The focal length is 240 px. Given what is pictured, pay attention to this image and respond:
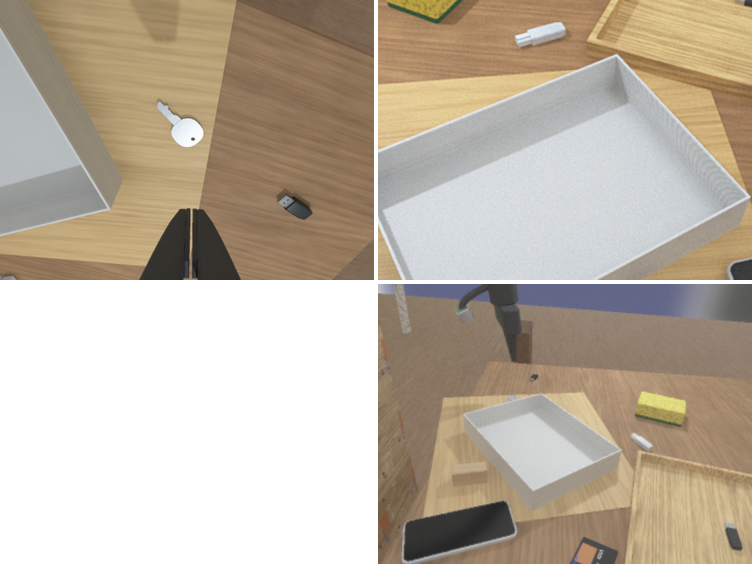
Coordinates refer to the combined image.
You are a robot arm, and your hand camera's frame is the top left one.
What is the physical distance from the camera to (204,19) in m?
0.178

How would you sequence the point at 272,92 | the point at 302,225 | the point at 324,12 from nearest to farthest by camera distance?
the point at 272,92
the point at 302,225
the point at 324,12

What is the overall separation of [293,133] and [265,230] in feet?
0.409

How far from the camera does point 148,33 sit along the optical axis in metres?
0.182

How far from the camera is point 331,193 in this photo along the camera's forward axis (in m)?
0.253

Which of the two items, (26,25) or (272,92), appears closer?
(26,25)

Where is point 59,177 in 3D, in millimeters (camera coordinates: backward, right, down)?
(-241, -128, 37)

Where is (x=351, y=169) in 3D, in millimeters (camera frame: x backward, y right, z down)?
(-238, 163, 29)

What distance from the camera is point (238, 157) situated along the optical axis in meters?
0.233

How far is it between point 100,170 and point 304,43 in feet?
0.641

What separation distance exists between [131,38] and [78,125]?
8.1 centimetres

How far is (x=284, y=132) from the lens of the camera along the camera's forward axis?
221 mm

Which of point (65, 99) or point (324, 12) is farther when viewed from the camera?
point (324, 12)

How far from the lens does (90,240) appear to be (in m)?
0.288

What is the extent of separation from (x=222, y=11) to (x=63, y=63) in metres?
0.131

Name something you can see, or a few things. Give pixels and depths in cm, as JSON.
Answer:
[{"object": "plug", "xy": [295, 206], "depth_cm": 24.9}, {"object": "key", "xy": [182, 127], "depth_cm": 21.4}]

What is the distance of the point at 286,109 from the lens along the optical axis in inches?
8.28

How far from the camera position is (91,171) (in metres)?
0.195
